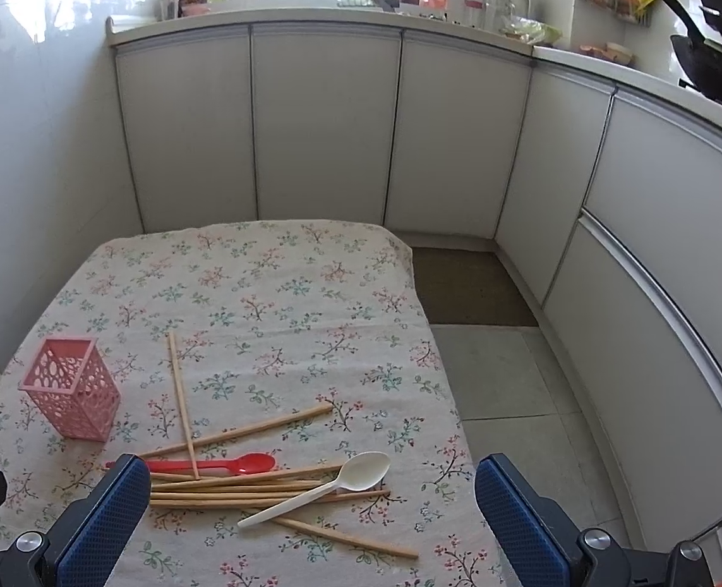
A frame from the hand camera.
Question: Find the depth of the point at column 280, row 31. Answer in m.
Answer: 0.862

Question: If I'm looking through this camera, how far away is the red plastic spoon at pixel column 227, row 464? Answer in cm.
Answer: 35.1

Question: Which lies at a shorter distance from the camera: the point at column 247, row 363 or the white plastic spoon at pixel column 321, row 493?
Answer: white plastic spoon at pixel column 321, row 493

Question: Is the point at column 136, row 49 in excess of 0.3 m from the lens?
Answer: yes

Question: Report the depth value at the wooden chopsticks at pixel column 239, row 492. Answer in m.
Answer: 0.327

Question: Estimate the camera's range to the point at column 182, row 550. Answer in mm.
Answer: 272

